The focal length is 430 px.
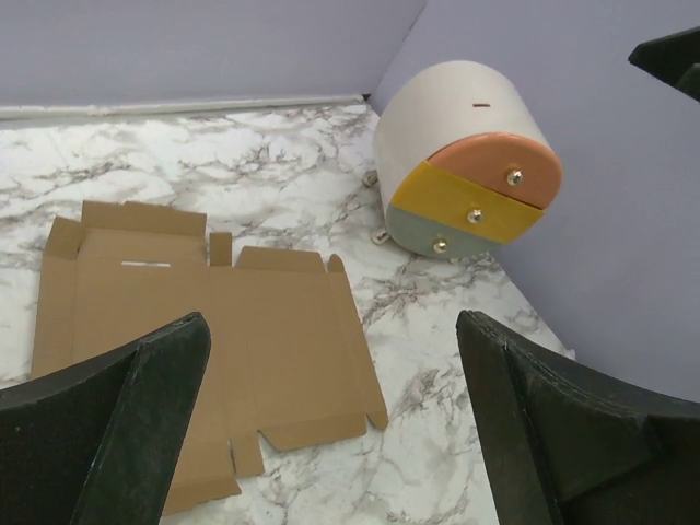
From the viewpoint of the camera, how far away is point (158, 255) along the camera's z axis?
47.8 centimetres

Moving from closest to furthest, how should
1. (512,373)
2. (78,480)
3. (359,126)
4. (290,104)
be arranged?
(78,480) → (512,373) → (290,104) → (359,126)

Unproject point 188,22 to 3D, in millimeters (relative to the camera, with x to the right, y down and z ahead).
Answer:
(-212, -315, 544)

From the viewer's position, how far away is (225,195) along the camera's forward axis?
574 millimetres

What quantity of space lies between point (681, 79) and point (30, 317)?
22.60 inches

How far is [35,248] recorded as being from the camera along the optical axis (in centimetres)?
41.8

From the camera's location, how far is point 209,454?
393 mm

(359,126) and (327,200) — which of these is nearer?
(327,200)

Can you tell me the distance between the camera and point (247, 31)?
610 millimetres

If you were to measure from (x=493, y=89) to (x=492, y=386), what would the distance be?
0.548 m

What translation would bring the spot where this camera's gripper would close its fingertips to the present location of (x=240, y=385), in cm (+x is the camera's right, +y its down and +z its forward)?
(-11.1, 10.3, 29.6)

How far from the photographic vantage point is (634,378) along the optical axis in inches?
29.58

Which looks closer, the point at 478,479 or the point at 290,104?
the point at 478,479

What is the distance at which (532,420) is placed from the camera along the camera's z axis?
0.091 meters

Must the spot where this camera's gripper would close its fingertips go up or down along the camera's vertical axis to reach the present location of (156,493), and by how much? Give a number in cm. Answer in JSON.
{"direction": "down", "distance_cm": 3.9}

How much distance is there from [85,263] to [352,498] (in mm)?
365

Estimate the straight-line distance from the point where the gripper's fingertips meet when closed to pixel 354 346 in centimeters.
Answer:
40.2

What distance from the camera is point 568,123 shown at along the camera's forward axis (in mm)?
696

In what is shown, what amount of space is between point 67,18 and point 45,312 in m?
0.318

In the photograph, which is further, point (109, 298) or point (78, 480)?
point (109, 298)

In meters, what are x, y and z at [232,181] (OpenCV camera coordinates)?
(-0.168, -0.121, 0.593)

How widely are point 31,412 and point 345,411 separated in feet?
1.457

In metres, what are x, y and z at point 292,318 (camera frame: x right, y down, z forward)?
(-0.074, 0.061, 0.519)

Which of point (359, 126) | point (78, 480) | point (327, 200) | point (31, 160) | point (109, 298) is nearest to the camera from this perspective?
point (78, 480)

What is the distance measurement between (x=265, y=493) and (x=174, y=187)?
14.64 inches

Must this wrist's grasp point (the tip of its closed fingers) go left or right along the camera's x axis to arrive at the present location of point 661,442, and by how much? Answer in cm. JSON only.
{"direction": "right", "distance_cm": 4.6}

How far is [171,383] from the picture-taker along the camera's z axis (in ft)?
0.385
